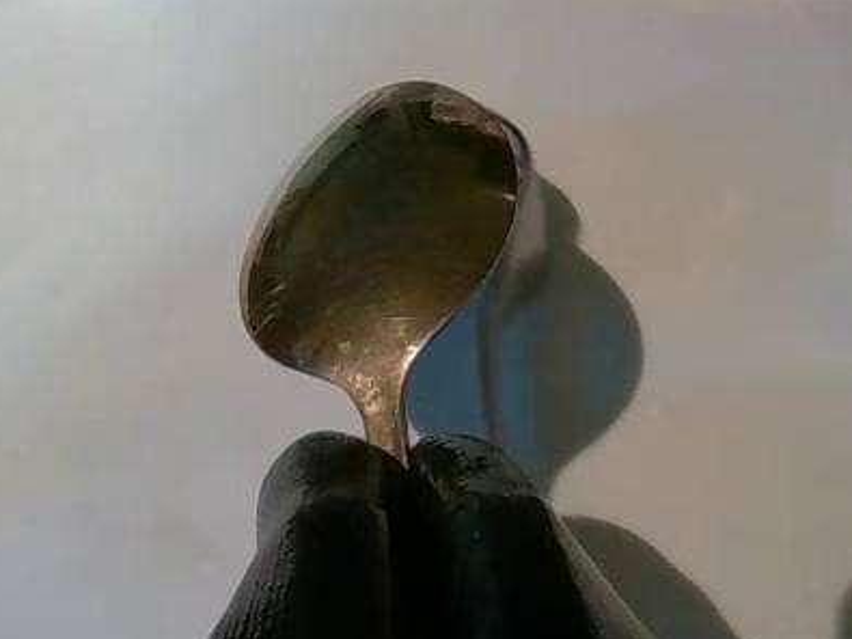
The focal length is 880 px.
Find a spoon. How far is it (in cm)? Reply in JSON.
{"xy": [385, 232], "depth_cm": 12.9}
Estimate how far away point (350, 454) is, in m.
0.10
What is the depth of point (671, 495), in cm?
13.4
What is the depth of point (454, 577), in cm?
7.3
